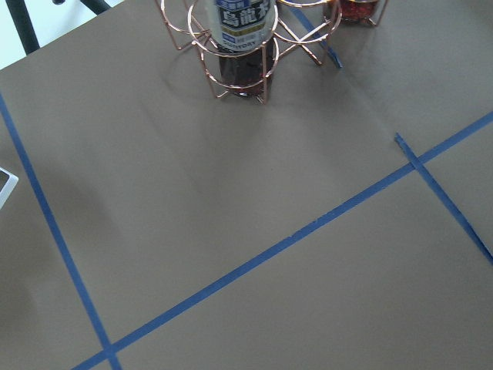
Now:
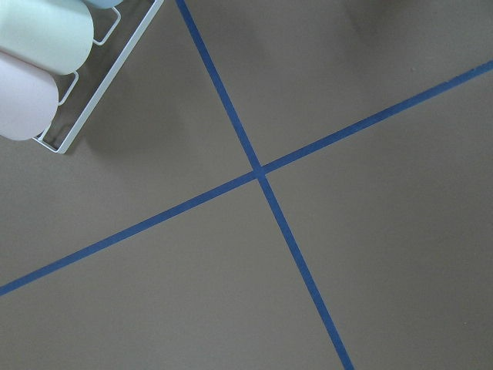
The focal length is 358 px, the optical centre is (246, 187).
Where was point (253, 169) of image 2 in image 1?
[103, 348]
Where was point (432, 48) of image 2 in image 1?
[272, 205]
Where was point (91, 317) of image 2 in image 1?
out of view
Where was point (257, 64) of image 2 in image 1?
[106, 236]
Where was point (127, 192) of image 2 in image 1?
out of view
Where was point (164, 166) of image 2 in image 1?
[13, 352]
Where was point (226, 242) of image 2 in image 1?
out of view
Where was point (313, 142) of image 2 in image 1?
[162, 312]
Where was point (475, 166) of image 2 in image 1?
[329, 324]
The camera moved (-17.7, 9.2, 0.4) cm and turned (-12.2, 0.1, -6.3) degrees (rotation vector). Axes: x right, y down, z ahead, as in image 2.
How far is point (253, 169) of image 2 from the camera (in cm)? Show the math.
In image 1: (103, 348)
Lens distortion: small
Without the rotation = (103, 348) rotated by (12.2, -0.1, 6.3) degrees = (100, 248)
Disparity in x = 100 - 253 = -153 px
Pixels from centre = 100 - 246 = -146 px
Depth = (focal length * move right - pixels from centre * move ahead) / disparity = (358 * (-17.7) - (-146) * 0.4) / (-153) = (-6336.6 - (-58.4)) / (-153) = -6278.2 / (-153) = 41.0 cm
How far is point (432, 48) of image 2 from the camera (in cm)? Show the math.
In image 1: (272, 205)
Lens distortion: small
Without the rotation = (272, 205) rotated by (12.2, -0.1, 6.3) degrees = (274, 131)
Disparity in x = 274 - 432 = -158 px
Pixels from centre = 274 - 246 = 28 px
Depth = (focal length * move right - pixels from centre * move ahead) / disparity = (358 * (-17.7) - 28 * 0.4) / (-158) = (-6336.6 - 11.2) / (-158) = -6347.8 / (-158) = 40.2 cm
